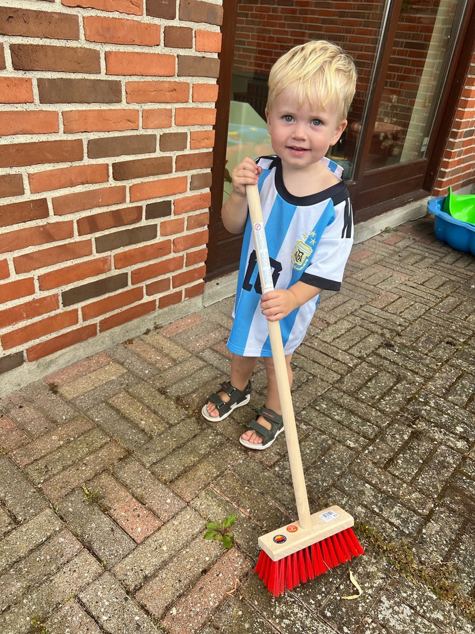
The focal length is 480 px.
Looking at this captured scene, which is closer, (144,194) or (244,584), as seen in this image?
(244,584)

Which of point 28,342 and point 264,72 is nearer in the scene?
point 28,342

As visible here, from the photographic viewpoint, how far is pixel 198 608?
1526 mm

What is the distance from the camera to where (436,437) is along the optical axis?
2.33 m

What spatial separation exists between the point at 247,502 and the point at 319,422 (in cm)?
62

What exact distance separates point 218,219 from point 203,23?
1.10 m

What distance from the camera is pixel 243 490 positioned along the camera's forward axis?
194 cm

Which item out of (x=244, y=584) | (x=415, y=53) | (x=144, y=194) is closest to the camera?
(x=244, y=584)

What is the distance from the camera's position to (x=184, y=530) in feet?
5.76

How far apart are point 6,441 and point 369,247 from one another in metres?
3.56

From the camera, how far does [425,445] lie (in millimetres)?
2271

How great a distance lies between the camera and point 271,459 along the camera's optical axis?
2.10 metres

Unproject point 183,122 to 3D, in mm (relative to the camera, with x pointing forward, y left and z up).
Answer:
(2488, 280, 1016)

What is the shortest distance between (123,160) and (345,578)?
2.00 meters

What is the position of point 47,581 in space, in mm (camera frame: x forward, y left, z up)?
(1556, 621, -862)

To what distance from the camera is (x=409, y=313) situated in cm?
342

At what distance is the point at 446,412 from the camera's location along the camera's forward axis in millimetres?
2504

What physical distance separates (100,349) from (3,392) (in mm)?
545

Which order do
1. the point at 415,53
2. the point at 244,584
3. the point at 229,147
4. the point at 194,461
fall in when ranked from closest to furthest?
the point at 244,584 < the point at 194,461 < the point at 229,147 < the point at 415,53

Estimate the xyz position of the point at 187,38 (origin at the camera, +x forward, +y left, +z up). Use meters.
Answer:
(2.32, 0.24, 1.35)

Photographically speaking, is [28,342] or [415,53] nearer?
[28,342]

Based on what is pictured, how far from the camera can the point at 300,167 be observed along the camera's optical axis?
1725 millimetres

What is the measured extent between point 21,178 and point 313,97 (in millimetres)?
1208
